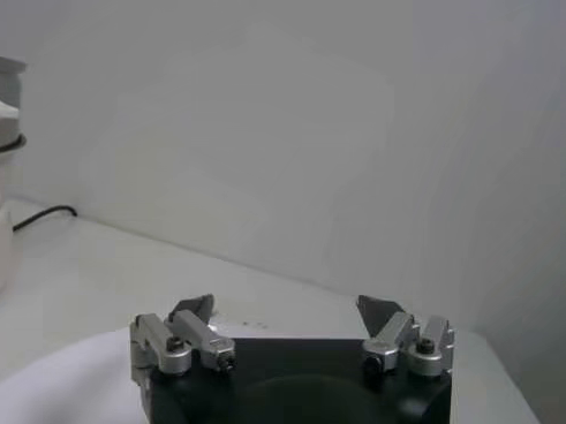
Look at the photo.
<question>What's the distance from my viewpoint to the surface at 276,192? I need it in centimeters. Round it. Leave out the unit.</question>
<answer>53</answer>
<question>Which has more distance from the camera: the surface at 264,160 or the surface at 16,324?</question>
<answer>surface at 264,160</answer>
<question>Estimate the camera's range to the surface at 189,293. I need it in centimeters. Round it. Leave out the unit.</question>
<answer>45</answer>
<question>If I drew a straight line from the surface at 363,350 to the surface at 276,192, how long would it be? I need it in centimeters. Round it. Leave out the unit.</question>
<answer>39</answer>
